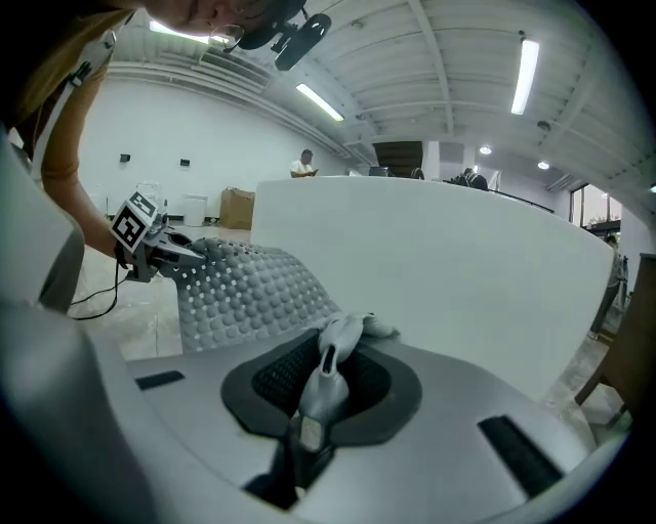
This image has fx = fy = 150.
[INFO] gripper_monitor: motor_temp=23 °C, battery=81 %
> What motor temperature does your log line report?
The log line reports a motor temperature of 23 °C.
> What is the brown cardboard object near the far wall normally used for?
Storing or shipping things
> Looking at this photo, would you say pixel <401, 171> is nearer to the camera than the point at pixel <461, 266>? Return a boolean.
False
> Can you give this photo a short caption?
A person uses a hand-held gripper to hold a bumpy grey sheet in a bright white room.
> Need to know the nearer one: pixel <459, 219> or pixel <223, 188>.
Pixel <459, 219>
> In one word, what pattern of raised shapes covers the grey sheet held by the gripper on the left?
Bumps
